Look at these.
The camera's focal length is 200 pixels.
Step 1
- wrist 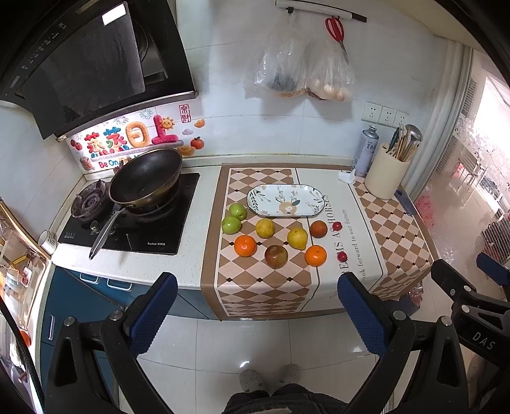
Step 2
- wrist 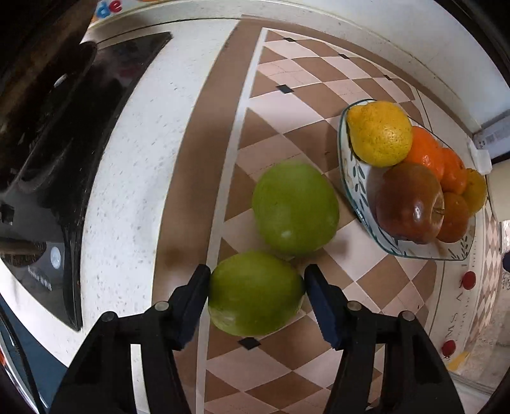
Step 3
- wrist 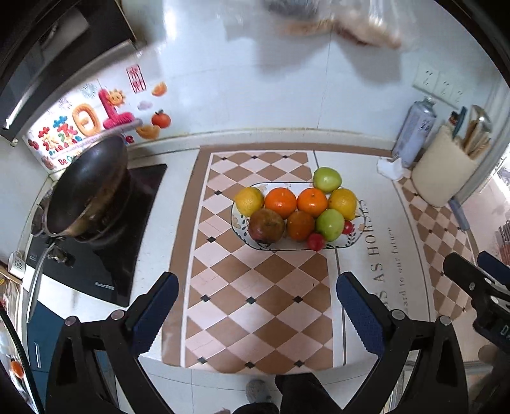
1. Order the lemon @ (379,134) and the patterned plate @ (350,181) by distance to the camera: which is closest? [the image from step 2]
the lemon
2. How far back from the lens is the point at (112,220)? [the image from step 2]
5.4 inches
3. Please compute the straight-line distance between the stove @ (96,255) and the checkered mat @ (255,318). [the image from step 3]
16.5 inches
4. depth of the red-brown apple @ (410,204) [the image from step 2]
4.0 inches
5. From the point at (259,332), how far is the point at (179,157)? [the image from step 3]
19.7 inches
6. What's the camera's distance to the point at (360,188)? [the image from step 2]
5.9 inches
